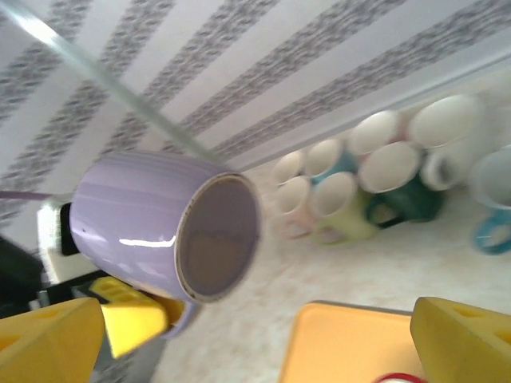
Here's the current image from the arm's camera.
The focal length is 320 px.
Output the position of the glossy purple ceramic mug relative to the camera: x, y, z in inches, axes x forward, y left, z up.
Answer: (5.7, 1.6, -0.5)
